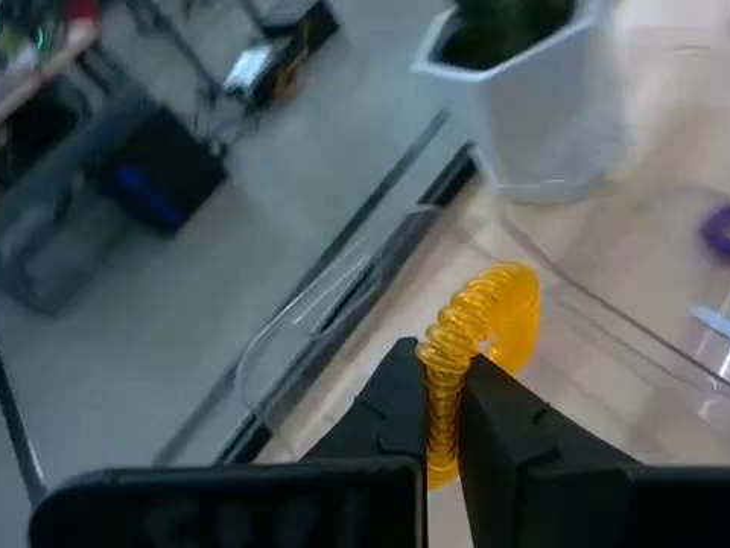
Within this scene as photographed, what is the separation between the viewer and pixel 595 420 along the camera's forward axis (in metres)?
0.295

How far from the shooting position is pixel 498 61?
1.155 ft

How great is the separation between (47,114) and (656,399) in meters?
2.915

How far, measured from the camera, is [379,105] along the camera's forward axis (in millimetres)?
2599

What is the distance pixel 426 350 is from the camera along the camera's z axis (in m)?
0.096

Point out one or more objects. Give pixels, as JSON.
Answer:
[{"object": "orange keychain", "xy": [482, 343]}, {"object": "clear trays", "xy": [698, 329]}]

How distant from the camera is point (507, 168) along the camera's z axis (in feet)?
1.286

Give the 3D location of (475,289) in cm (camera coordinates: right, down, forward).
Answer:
(2.4, 0.3, 10.5)

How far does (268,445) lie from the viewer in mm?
406

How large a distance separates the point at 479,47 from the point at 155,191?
2.471m

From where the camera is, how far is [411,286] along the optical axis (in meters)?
0.439

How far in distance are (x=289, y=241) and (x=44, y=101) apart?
1.400 meters

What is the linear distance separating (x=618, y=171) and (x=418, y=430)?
40.9 cm

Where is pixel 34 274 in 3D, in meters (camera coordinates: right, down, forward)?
(-1.882, 0.006, 2.920)

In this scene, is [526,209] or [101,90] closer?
[526,209]

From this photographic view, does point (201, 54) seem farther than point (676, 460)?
Yes

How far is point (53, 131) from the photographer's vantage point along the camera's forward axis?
8.267 feet
